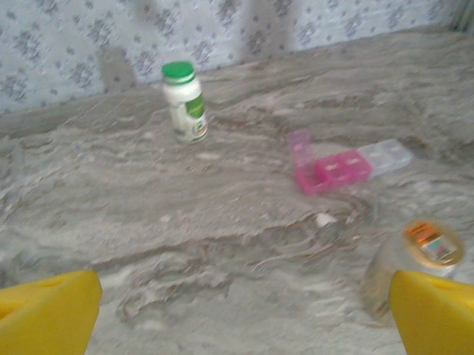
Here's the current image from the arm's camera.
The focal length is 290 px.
> How much approach distance remains between the fingertips and the white bottle at (181, 86)? Use a full sentence.
For the fingertips to be even with the white bottle at (181, 86), the arm must advance 31.0 cm.
> Which way to the white bottle at (181, 86) from the tool tip, left or right? Use a full sentence.
To line up with the white bottle at (181, 86), the gripper must shift left.
> gripper cam: up or down to line up with the white bottle at (181, 86)? Use a full sentence.
For the jaws to point directly at the white bottle at (181, 86), the camera frame direction is up.
